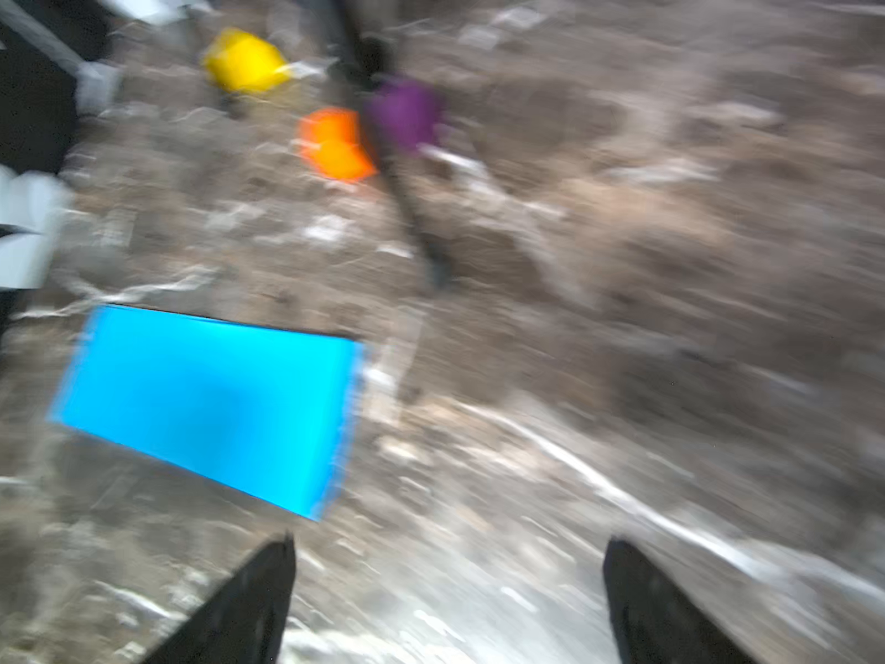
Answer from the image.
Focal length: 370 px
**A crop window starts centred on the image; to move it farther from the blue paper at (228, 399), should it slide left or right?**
Right

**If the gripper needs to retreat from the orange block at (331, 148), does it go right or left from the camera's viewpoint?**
Right

